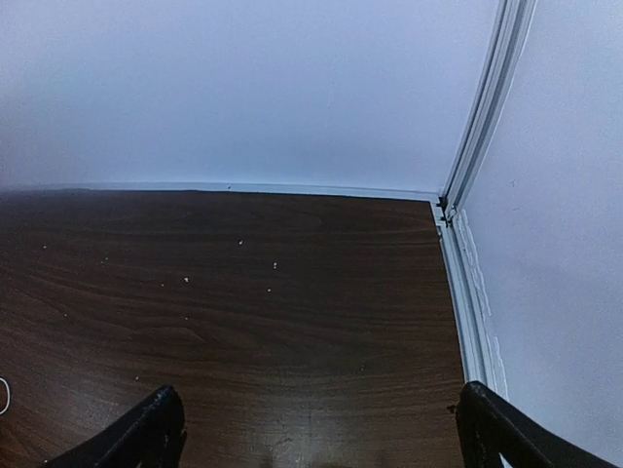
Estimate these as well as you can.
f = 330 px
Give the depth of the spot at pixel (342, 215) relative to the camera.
About 46.2 centimetres.
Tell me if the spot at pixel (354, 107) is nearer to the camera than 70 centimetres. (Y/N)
Y.
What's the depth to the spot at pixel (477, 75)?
The spot at pixel (477, 75) sits about 35.9 centimetres away.
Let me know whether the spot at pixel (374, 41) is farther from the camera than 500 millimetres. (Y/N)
N.
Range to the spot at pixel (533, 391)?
It's roughly 24.8 centimetres from the lens.
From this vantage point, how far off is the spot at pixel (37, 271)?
I'd say 37.9 centimetres.
